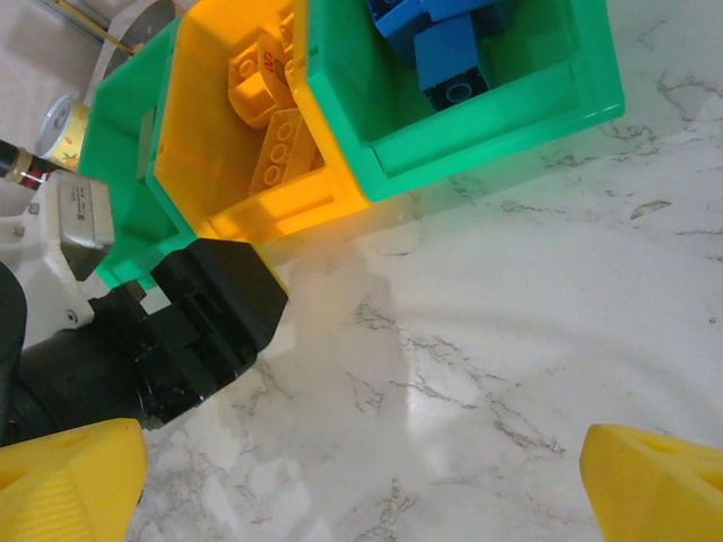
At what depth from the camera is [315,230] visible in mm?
291

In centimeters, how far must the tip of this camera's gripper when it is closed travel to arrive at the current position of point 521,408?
12.1

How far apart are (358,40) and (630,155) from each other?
15.2 cm

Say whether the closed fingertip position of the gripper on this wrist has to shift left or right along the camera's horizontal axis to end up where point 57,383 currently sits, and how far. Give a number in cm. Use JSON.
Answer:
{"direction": "left", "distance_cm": 11.6}

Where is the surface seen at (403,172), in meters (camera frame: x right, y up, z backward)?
(0.020, 0.049, -0.211)

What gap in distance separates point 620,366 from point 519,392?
0.136 feet

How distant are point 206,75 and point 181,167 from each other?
0.277 feet

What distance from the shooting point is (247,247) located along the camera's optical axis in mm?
230

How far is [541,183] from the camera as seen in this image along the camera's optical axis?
0.701ft

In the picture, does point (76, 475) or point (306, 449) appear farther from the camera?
point (306, 449)

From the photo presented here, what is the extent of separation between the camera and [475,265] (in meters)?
0.221

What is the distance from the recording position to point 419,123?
201mm

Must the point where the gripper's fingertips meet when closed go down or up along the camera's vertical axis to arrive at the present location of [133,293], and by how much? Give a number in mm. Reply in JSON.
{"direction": "up", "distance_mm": 28}

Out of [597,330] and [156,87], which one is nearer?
[597,330]

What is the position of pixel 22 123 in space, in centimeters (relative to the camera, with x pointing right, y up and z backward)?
(-48.7, 21.7, -63.2)

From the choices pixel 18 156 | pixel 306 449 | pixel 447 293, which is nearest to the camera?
pixel 447 293

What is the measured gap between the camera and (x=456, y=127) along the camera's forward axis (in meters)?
0.194

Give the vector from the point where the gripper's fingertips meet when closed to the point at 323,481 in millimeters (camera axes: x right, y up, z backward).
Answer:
(-21, -74, -143)

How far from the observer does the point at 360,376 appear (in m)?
0.241

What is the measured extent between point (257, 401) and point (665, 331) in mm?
221

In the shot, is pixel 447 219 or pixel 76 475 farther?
pixel 447 219

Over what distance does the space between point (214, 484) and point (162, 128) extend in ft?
0.748

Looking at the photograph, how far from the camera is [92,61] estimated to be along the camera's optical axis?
711 millimetres

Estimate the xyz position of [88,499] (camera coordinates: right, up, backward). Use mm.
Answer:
(-47, -39, -76)

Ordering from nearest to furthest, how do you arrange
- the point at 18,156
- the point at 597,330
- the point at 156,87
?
the point at 597,330
the point at 156,87
the point at 18,156

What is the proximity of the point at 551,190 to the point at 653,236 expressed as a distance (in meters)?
0.048

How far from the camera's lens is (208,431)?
0.970 feet
